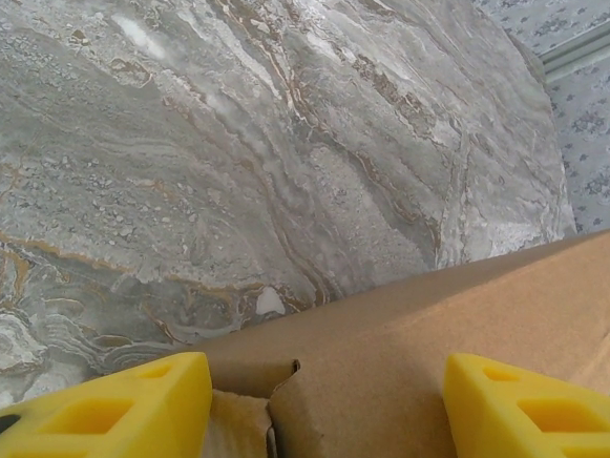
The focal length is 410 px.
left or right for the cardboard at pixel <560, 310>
Right
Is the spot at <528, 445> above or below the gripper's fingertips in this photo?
Below
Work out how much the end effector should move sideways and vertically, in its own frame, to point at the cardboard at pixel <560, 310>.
Right 90 millimeters / down 26 millimeters
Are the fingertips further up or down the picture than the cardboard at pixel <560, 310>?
Down
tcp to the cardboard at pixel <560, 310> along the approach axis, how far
58 millimeters
